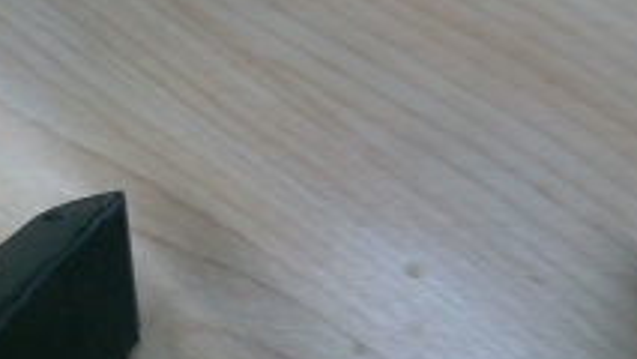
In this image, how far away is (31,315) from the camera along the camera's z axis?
66mm

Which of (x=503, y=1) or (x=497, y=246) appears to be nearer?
(x=497, y=246)

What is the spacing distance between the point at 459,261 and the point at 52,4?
9.2 centimetres

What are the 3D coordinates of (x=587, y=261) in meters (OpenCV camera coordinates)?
(0.045, 0.014, 0.105)

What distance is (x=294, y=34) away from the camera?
0.12 metres

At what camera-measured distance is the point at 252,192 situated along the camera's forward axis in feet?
0.37

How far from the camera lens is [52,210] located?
82 millimetres

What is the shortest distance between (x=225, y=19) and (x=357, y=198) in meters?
0.04

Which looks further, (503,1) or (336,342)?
(503,1)

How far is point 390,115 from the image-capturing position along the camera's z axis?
0.12 metres

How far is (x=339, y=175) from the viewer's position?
11.3 cm

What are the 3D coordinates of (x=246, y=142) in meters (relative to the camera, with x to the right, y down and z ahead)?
(-0.012, -0.007, 0.116)

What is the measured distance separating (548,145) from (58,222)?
8.1cm

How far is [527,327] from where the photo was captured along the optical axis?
0.10m

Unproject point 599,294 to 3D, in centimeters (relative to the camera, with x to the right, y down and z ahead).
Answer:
(4.6, 1.9, 10.3)

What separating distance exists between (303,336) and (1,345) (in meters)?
0.05

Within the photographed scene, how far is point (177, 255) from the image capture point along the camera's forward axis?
0.11 m

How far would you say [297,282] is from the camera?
106 millimetres

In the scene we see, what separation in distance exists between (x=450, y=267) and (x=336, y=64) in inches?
1.72

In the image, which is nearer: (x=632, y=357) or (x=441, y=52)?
(x=632, y=357)

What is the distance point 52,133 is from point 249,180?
3.7 centimetres
